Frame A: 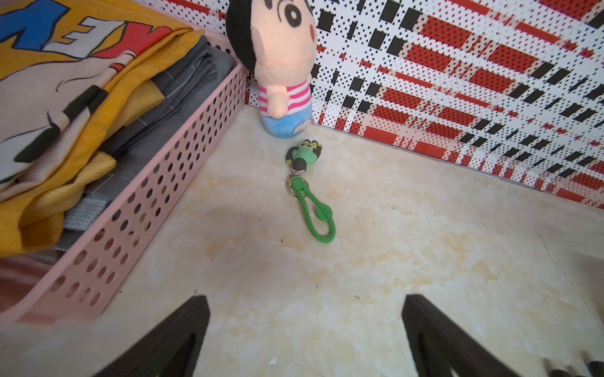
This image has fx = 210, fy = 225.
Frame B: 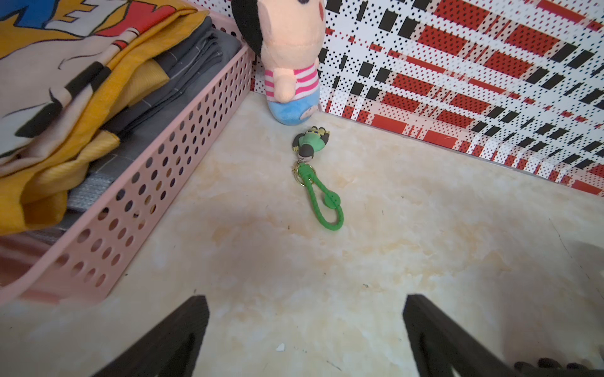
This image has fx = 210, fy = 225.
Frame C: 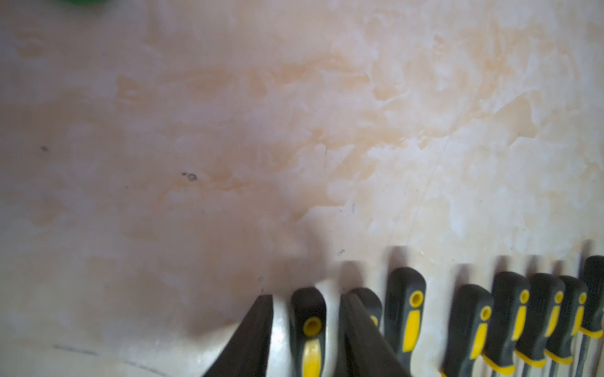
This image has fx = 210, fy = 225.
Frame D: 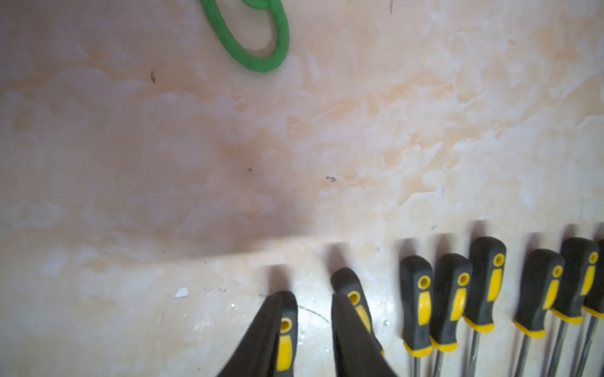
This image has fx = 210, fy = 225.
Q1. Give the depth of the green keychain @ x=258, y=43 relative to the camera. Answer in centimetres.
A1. Around 10.6 centimeters

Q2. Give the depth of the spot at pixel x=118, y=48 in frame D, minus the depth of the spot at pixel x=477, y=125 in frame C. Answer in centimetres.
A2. -3.5 centimeters

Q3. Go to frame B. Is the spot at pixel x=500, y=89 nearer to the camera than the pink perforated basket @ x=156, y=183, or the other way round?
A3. The pink perforated basket @ x=156, y=183

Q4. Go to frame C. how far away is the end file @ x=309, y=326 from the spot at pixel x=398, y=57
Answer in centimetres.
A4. Around 13.1 centimeters

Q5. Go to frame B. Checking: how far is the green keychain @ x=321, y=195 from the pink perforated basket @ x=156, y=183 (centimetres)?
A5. Around 17.6 centimeters

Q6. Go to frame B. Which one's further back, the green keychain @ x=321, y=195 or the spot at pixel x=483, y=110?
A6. The spot at pixel x=483, y=110

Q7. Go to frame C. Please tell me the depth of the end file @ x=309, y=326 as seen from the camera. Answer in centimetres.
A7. Around 9.3 centimeters

